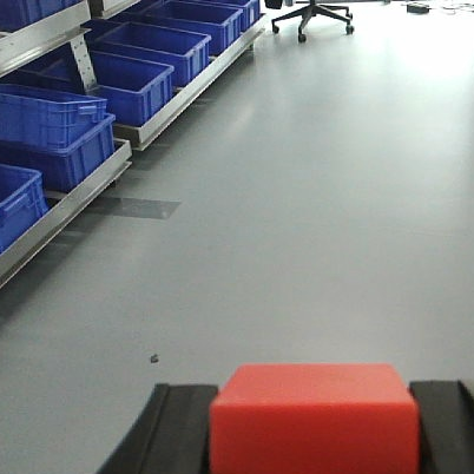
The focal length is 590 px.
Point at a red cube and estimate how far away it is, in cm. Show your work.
Location: (315, 442)
Opposite edges: (211, 465), (417, 465)
Span in the image = 417 - 211 = 206 px
True span ≈ 3.3 cm
Distance from the camera = focal length * true span / span in the image = 590 * 3.3 / 206 = 9.5 cm
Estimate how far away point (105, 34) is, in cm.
263.5
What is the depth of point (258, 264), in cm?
190.9
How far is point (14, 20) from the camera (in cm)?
168.3
